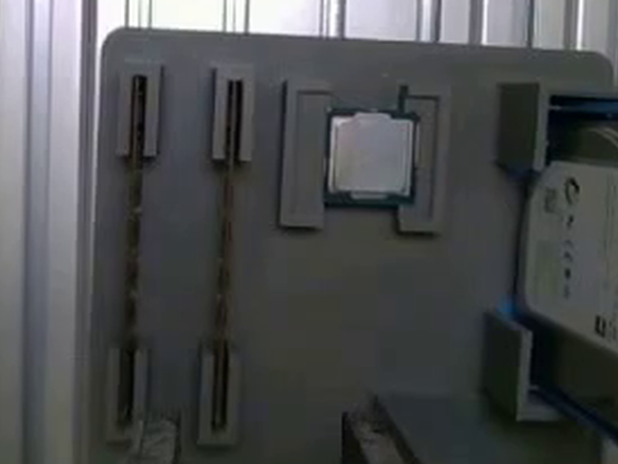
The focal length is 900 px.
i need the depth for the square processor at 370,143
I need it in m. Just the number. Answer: 0.347
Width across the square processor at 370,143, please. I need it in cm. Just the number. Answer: 3.4
